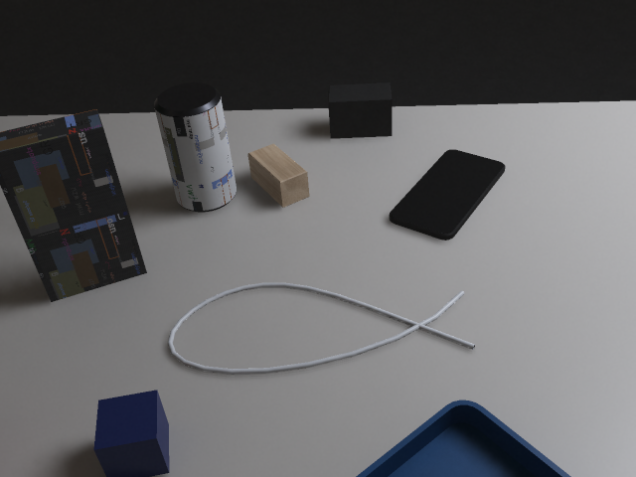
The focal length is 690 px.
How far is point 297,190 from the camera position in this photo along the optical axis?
0.73m

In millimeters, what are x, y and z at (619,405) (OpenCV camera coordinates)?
(225, 125, 515)

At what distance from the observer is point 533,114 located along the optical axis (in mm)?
849

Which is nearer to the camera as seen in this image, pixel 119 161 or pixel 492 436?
pixel 492 436

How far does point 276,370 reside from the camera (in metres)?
0.56

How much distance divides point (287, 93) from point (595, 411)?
2163 mm

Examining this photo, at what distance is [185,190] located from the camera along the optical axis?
2.359ft

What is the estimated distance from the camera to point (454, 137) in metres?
0.82

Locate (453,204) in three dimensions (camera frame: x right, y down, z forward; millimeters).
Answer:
(139, -35, 706)

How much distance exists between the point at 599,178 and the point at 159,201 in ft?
1.56

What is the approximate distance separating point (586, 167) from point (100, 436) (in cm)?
56.6

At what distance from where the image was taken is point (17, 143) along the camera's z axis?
21.76 inches

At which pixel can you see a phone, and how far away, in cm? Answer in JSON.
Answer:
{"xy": [447, 194], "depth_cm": 72.0}

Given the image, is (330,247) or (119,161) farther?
(119,161)

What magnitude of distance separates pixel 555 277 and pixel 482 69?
212.2 cm

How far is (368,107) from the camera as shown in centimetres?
80.8

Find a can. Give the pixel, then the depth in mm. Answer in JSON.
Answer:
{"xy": [196, 146], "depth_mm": 683}

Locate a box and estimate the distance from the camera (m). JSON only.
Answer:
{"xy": [360, 110], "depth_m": 0.811}

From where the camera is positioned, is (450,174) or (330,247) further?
(450,174)

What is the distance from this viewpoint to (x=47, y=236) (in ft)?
1.98
